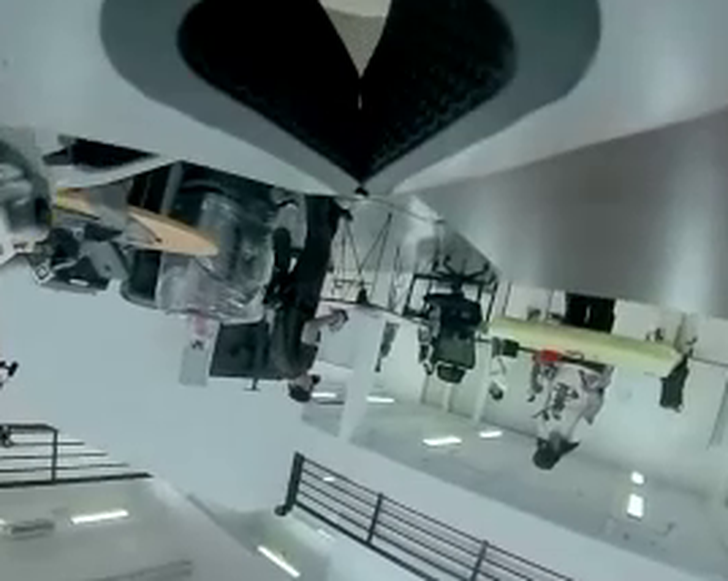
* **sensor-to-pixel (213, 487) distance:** 14.7 ft
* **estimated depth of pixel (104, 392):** 11.6 ft
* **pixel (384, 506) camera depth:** 16.1 ft
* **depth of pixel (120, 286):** 10.4 ft
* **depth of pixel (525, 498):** 13.7 ft
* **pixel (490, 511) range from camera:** 13.0 ft
